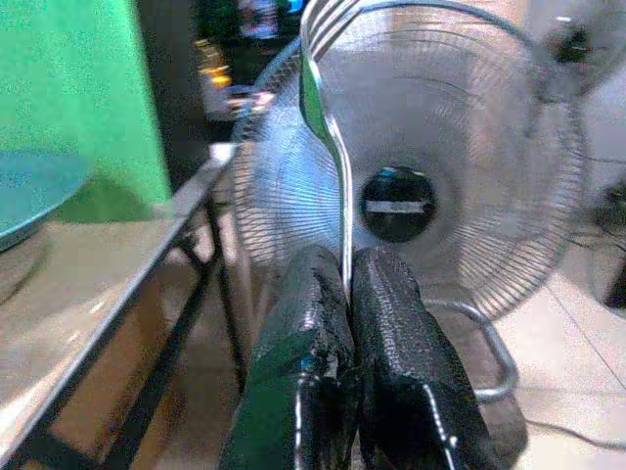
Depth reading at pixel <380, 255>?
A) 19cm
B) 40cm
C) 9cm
C
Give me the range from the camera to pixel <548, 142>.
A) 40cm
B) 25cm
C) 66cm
A
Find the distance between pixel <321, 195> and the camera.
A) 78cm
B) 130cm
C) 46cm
C
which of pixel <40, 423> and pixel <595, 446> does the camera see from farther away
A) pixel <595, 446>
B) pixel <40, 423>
A
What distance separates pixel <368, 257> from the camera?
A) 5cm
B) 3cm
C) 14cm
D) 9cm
D
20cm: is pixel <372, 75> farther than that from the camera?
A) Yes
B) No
A
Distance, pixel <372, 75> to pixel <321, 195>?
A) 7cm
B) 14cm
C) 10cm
B
